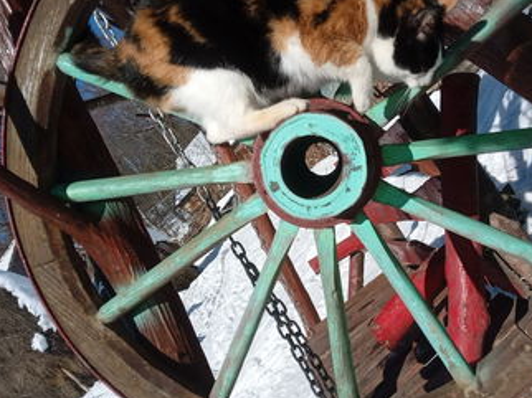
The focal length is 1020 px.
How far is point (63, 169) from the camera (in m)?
1.351
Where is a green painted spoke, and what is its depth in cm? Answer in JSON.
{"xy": [488, 142], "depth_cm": 122.6}
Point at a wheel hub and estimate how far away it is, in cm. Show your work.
Location: (314, 177)
Endpoints: (256, 184), (379, 152)
Apparent size = √((379 − 256)² + (184 − 152)²) = 127 px
Physical size ≈ 14.9 cm
Depth = focal length × physical size ÷ apparent size = 1020 × 14.9 ÷ 127 = 119.7 cm
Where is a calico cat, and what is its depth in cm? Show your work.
Location: (268, 40)
Endpoints: (76, 63), (450, 7)
Apparent size = √((450 − 76)² + (63 − 7)²) = 378 px
Physical size ≈ 44.8 cm
Depth = focal length × physical size ÷ apparent size = 1020 × 44.8 ÷ 378 = 120.9 cm
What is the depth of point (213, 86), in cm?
119.0
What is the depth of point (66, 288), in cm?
131.8
